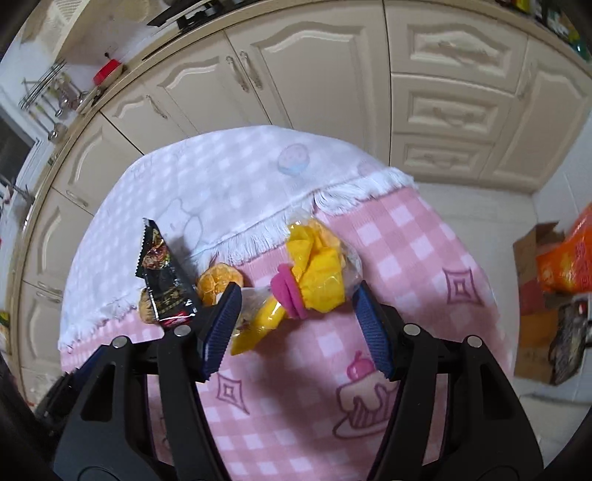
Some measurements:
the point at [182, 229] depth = 178 mm
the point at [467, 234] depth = 739 mm
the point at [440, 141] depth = 630 mm
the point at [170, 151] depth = 243 mm
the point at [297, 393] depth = 105 mm
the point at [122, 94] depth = 604 mm
